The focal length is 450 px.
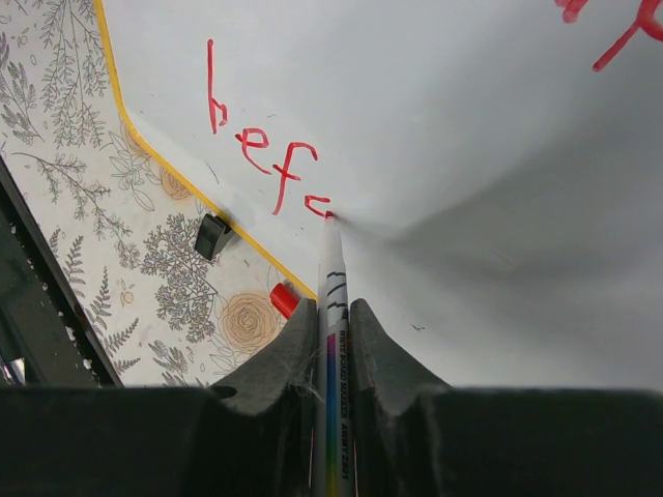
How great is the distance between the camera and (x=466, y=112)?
0.12 meters

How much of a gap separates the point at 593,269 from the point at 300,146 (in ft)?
0.37

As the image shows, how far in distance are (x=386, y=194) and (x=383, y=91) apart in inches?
1.53

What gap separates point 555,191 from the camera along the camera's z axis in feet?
0.39

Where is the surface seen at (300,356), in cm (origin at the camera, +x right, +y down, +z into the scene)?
(-0.6, 2.3, 9.3)

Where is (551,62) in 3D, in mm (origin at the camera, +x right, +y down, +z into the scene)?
(50, -42, 100)

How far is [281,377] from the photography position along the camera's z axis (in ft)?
0.27

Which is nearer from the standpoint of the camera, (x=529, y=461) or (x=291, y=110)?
(x=529, y=461)

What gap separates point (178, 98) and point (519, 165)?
16.3cm

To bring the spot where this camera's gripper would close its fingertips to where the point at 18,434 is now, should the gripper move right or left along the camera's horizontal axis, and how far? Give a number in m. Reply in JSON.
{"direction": "left", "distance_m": 0.023}

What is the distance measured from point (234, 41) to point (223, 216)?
0.12 m

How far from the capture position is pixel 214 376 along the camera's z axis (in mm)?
298

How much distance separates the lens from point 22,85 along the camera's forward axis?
325 mm

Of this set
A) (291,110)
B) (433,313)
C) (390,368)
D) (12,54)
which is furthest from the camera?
(12,54)

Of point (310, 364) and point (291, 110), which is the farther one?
point (291, 110)

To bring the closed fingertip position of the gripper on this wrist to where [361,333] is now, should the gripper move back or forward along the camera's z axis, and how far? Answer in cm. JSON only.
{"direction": "back", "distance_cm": 4.2}

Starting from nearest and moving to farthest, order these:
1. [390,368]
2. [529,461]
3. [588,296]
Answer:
[529,461] → [390,368] → [588,296]

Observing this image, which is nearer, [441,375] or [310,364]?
[310,364]

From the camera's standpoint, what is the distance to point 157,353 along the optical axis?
12.09 inches

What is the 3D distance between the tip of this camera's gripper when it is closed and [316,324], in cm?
2.6

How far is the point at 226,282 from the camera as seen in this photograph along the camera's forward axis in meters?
0.29

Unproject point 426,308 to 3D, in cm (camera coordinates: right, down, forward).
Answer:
(4.1, 2.6, 19.1)

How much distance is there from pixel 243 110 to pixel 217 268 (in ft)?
0.44

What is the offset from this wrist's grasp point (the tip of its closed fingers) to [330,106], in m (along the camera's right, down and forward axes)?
(-0.001, -0.069, 0.005)

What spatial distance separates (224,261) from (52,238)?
136 mm

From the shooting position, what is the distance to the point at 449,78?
11.9cm

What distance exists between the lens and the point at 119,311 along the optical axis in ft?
1.03
